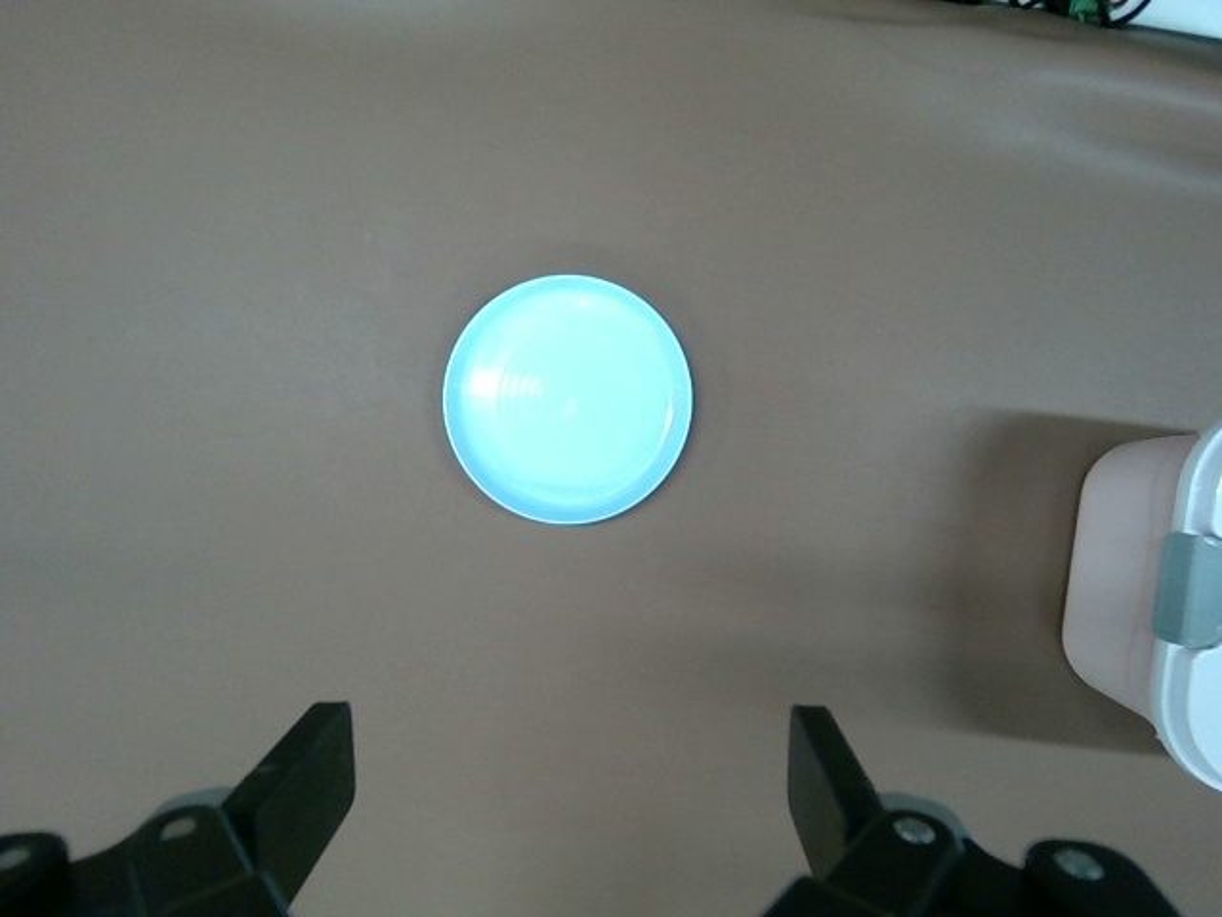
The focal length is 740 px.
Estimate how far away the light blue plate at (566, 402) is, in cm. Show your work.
Physical size ≈ 18.5 cm
Edges: (443, 399), (692, 399)
Size in pixels = 692 - 443 = 249 px
Distance from the camera = focal length · physical size / size in pixels = 740 · 18.5 / 249 = 55.0 cm
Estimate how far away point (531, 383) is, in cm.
56.3
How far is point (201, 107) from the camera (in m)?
0.559
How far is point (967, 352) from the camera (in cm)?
57.5
